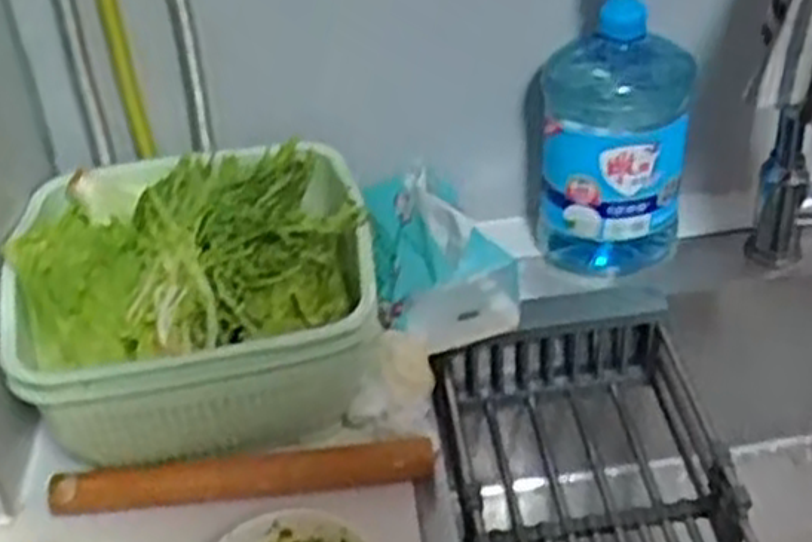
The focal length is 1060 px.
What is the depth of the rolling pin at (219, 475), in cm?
70.8
